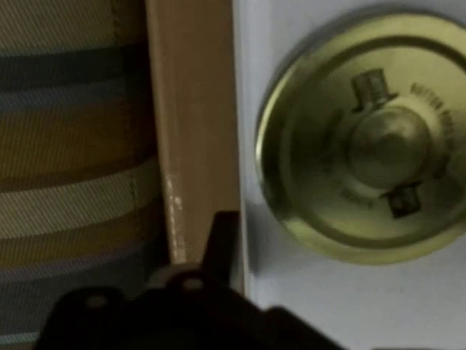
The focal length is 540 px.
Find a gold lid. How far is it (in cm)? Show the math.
Position in the image: (386, 136)
Edges: (334, 32), (441, 246)
Apparent size = √((441 − 334)² + (246 − 32)²) = 239 px
Real size ≈ 6.4 cm
Distance = focal length × real size / apparent size = 540 × 6.4 / 239 = 14.5 cm
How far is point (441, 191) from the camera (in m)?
0.142
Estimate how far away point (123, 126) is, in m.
0.191
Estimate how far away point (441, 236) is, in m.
0.147
